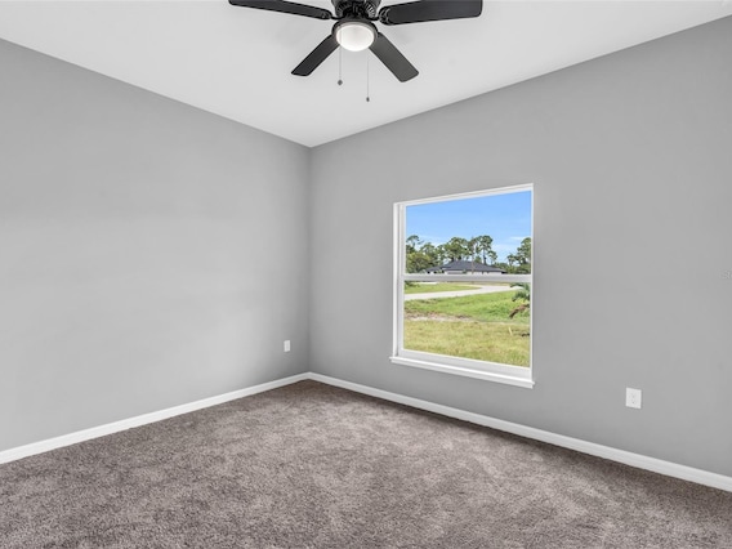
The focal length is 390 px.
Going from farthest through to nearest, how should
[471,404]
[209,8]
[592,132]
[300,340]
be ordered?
[300,340]
[471,404]
[592,132]
[209,8]

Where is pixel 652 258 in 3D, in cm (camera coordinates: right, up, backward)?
(173, 10, -239)

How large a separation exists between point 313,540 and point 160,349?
2.04 metres

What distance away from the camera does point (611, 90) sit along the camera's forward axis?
99.6 inches

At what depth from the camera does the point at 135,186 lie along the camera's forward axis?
2.91m

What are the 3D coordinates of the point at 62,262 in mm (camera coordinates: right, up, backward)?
(-2040, 82, -2535)

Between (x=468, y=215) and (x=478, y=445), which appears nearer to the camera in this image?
(x=478, y=445)

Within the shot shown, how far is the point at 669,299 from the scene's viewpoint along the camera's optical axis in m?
2.34

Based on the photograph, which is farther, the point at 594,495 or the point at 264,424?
the point at 264,424

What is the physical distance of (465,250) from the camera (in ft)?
11.0

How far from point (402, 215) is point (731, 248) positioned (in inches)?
90.1

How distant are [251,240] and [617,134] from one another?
9.95 feet

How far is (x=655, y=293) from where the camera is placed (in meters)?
2.38

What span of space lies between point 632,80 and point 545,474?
2.47 metres

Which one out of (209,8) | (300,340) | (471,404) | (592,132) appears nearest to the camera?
(209,8)

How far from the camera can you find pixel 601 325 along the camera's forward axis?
257 centimetres

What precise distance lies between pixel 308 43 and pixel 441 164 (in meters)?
1.44

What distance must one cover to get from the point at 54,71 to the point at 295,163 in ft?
6.95

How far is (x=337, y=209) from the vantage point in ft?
13.3

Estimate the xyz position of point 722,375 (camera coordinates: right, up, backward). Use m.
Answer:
(1.97, -0.56, -2.19)

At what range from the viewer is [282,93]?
3.04 m

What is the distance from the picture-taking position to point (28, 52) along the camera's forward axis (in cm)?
241
